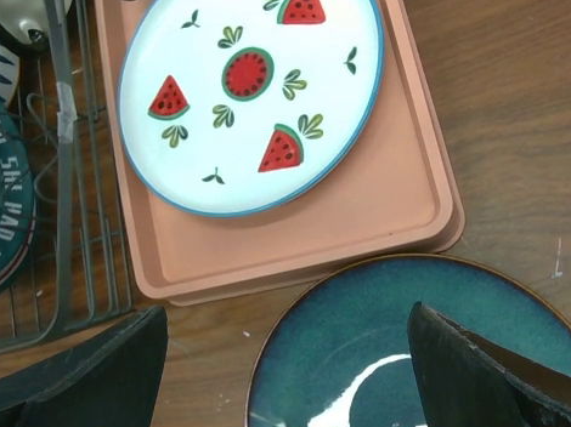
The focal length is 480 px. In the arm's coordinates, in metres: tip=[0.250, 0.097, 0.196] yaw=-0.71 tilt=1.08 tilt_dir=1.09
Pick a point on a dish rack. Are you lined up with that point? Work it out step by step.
Dish rack: at (71, 286)
Where the gripper would land if lowered straight down: (390, 325)
Error right in the picture: about -0.280 m
Error up in the picture: about 0.035 m
Picture right, in the arm's axes = (cos(yaw), sin(yaw)) = (cos(-0.71), sin(-0.71)) = (0.758, -0.652)
Picture up, in the arm's axes = (-sin(yaw), cos(yaw)) = (0.652, 0.758)
Move = error right * picture right + error up * picture up = -0.280 * (0.758, -0.652) + 0.035 * (0.652, 0.758) = (-0.189, 0.209) m
Goal = tip + move = (0.250, 0.097) + (-0.189, 0.209) = (0.061, 0.306) m
Distance to move = sqrt((-0.189)^2 + 0.209^2) = 0.282 m
Lined up (within 0.02 m)? 0.282 >= 0.02, so no
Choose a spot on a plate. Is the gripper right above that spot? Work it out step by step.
Plate: at (252, 68)
Where the gripper would land if lowered straight down: (390, 325)
Error right in the picture: about -0.089 m
Error up in the picture: about 0.183 m
Picture right, in the arm's axes = (cos(yaw), sin(yaw)) = (cos(-0.71), sin(-0.71)) = (0.758, -0.652)
Picture up, in the arm's axes = (-sin(yaw), cos(yaw)) = (0.652, 0.758)
Move = error right * picture right + error up * picture up = -0.089 * (0.758, -0.652) + 0.183 * (0.652, 0.758) = (0.052, 0.197) m
Goal = tip + move = (0.250, 0.097) + (0.052, 0.197) = (0.302, 0.294) m
Distance to move = sqrt(0.052^2 + 0.197^2) = 0.204 m
Lined up (within 0.02 m)? 0.204 >= 0.02, so no
